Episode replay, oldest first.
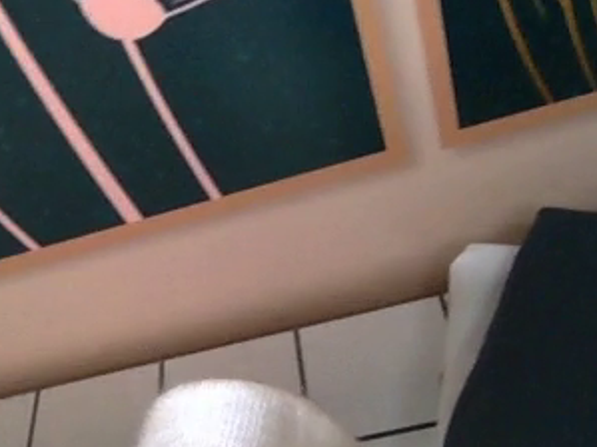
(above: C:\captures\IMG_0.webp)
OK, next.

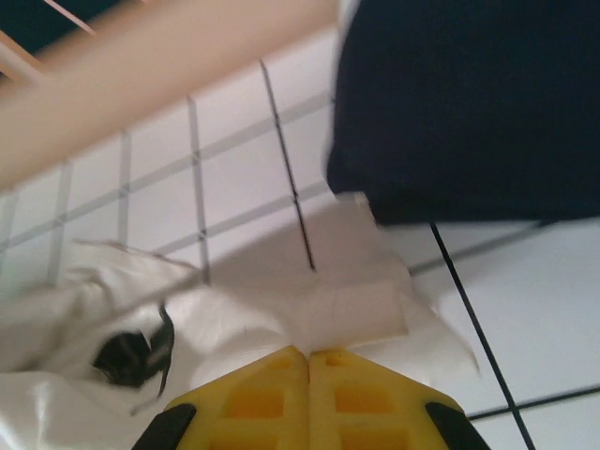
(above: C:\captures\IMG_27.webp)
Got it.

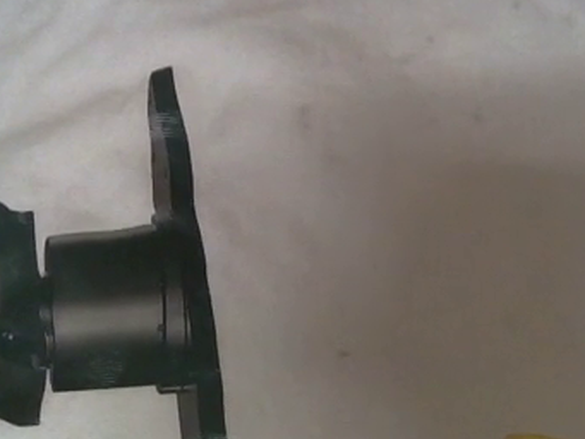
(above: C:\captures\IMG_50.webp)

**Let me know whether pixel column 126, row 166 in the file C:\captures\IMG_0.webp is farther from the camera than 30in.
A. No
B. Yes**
A.

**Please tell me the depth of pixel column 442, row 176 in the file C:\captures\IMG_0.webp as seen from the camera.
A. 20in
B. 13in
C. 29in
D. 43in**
A.

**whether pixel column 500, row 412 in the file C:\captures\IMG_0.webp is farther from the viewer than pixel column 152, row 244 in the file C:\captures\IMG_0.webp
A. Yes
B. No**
B.

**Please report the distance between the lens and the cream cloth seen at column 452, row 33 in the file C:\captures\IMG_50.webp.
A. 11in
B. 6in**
B.

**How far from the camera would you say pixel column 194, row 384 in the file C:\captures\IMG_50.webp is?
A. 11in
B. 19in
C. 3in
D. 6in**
D.

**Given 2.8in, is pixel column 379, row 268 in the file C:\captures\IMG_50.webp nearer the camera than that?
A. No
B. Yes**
A.

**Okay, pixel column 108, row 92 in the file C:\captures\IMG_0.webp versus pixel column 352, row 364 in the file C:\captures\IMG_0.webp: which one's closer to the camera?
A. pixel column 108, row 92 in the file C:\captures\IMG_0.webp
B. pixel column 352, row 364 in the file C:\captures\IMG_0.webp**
A.

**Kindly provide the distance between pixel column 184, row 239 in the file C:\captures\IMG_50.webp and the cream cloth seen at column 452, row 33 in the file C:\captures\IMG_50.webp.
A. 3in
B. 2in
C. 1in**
A.

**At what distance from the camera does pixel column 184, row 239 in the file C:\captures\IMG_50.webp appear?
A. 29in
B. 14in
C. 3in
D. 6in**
D.

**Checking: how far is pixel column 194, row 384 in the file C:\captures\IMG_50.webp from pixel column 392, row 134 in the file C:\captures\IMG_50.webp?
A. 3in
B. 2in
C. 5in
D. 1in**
A.

